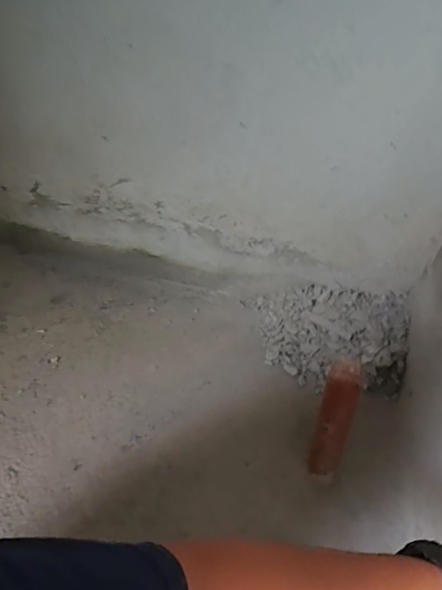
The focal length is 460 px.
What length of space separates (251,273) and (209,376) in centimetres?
34.5

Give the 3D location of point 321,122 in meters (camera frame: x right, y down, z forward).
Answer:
(0.224, -0.386, 1.022)

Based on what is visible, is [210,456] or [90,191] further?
[90,191]

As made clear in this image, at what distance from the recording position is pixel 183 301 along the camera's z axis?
1.315 m

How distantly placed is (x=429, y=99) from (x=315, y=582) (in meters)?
0.956

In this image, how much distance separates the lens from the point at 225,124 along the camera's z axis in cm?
113.8

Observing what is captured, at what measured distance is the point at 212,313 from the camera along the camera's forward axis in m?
1.363

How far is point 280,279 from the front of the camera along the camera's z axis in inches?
49.73

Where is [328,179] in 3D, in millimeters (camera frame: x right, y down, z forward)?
(260, -278, 1100)

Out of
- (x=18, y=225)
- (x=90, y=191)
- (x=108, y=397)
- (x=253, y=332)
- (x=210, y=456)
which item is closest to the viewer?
(x=210, y=456)

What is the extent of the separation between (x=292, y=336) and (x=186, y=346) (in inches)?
10.80

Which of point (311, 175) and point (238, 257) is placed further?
point (238, 257)

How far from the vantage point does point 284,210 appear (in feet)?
3.818

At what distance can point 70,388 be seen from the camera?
1.068 metres

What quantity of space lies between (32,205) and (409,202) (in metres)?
1.154

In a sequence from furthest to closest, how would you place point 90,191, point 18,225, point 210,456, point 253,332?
point 18,225, point 90,191, point 253,332, point 210,456

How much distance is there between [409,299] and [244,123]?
0.621 m

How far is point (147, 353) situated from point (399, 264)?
684 mm

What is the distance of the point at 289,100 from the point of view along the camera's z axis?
1030 mm

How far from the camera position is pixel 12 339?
1207 millimetres

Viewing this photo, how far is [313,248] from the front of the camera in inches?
47.08

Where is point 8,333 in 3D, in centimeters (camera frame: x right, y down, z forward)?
(-57.3, 10.5, 122.9)

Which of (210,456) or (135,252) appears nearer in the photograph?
(210,456)
